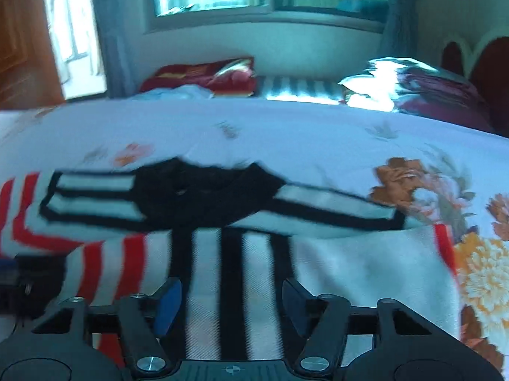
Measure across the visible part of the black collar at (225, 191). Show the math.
Actual size ≈ 14.6 cm
Edges: (133, 194), (277, 190)
Apparent size = sqrt((277 - 133)^2 + (194 - 190)^2) = 144 px
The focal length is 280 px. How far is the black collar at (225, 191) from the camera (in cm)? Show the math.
Depth = focal length * actual size / apparent size = 280 * 14.6 / 144 = 28.4 cm
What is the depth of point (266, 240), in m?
0.209
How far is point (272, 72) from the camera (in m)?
1.607
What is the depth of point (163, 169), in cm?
29.4
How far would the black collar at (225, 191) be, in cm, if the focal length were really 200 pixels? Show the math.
Depth = focal length * actual size / apparent size = 200 * 14.6 / 144 = 20.3 cm
